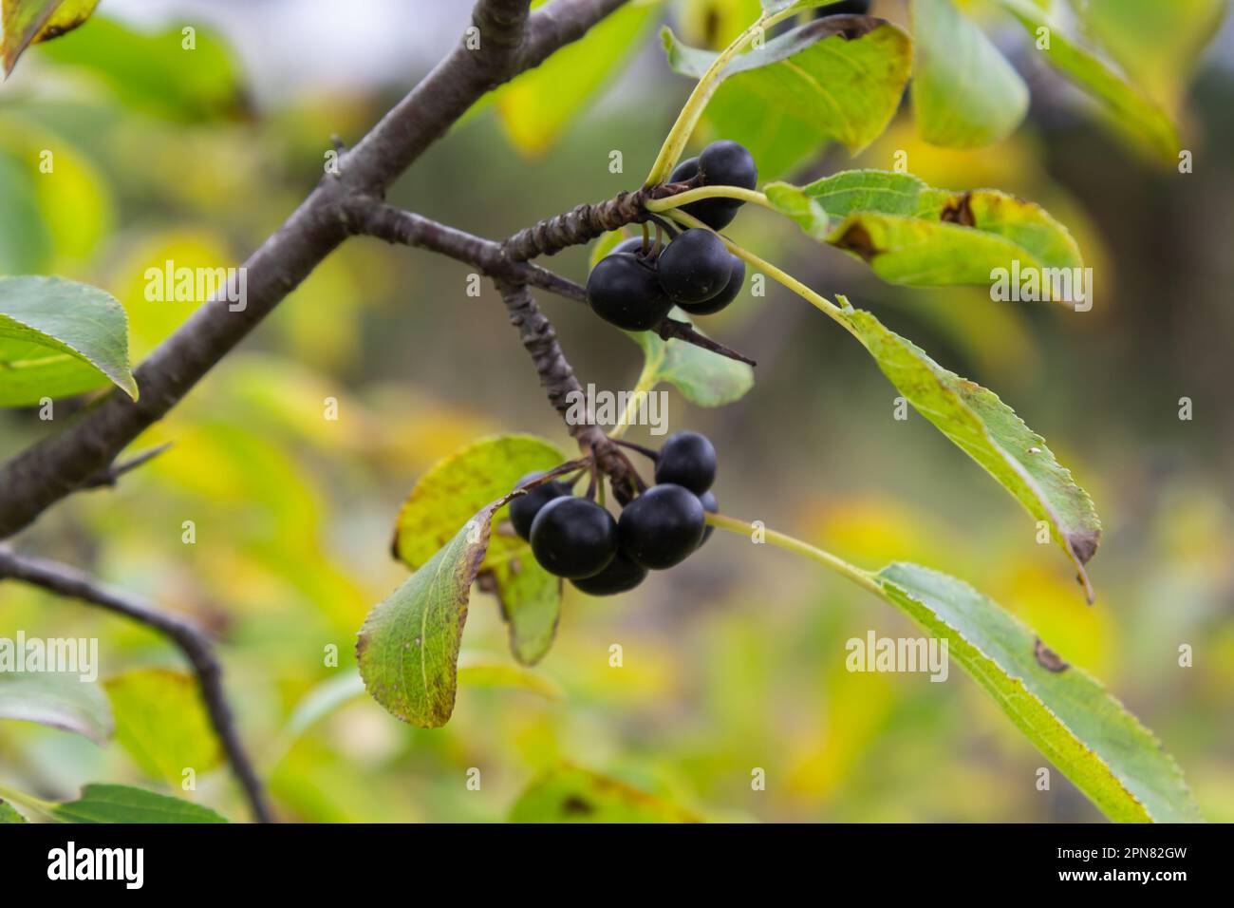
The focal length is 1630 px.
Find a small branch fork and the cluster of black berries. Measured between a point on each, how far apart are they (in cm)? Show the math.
Small branch fork: at (522, 241), depth ≈ 14.8 cm
Cluster of black berries: at (628, 537), depth ≈ 14.9 cm
Gap across the image ≈ 2.8 cm
Depth gap = 14.9 − 14.8 = 0.1 cm
Distance = √(gap across the image² + depth gap²) = √(2.8² + 0.1²) = 2.8 cm
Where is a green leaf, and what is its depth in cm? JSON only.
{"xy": [1047, 699], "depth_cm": 16.0}
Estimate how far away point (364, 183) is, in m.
0.160
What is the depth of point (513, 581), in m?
0.177
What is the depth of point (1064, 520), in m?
0.130
